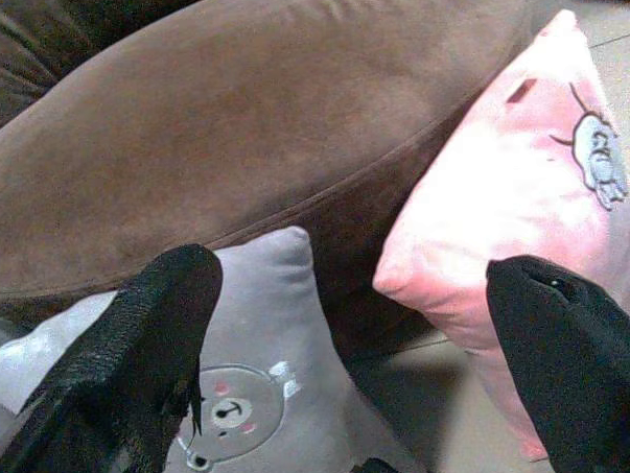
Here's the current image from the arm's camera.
Let me know the depth of the spot at pixel (500, 317).
(A) 3.8 in
(B) 7.1 in
(C) 2.0 in
=> A
please estimate depth for the spot at pixel (267, 392)
(A) 15.5 in
(B) 34.1 in
(C) 22.9 in
(D) 10.4 in
=> D
Which one is less deep in the scene, the spot at pixel (52, 47) or the spot at pixel (434, 266)?
(A) the spot at pixel (52, 47)
(B) the spot at pixel (434, 266)
=> B
What distance is the spot at pixel (252, 102) from the camera at?
(A) 22.0 in
(B) 8.5 in
(C) 35.4 in
(D) 13.7 in
=> D
Compared with the spot at pixel (619, 371), is the spot at pixel (459, 232) farther from the camera?
(A) No
(B) Yes
=> B
